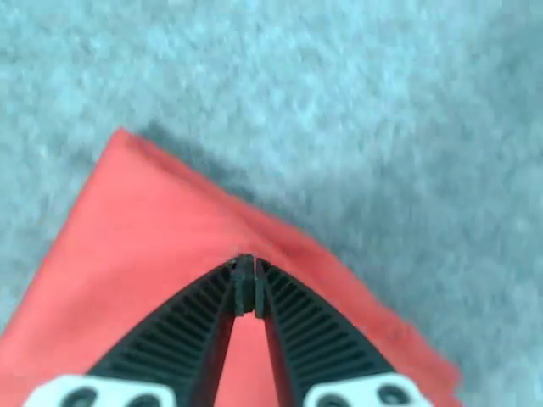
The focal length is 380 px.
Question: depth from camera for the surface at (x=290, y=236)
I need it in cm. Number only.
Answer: 14.3

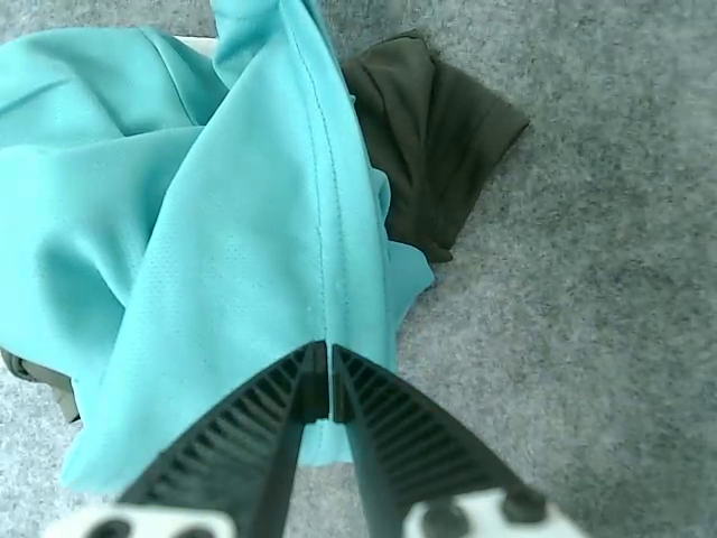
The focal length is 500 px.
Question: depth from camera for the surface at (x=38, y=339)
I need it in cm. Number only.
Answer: 13.7

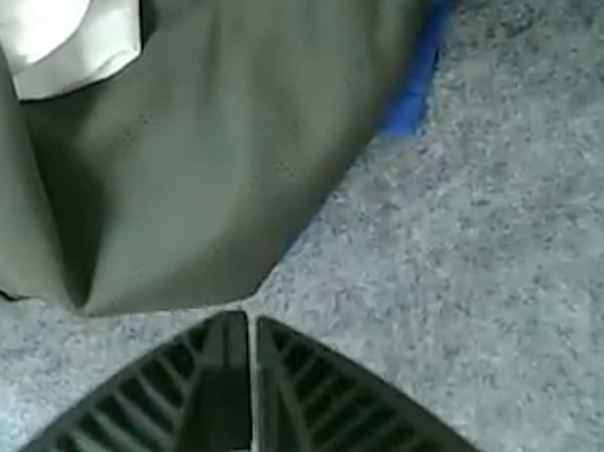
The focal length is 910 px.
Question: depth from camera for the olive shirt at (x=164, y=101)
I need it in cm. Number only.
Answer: 20.1

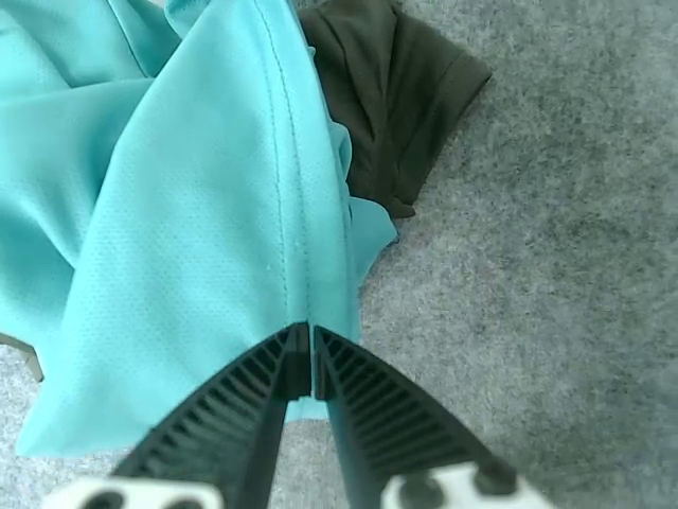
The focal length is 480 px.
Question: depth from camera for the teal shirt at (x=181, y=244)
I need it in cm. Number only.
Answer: 12.6

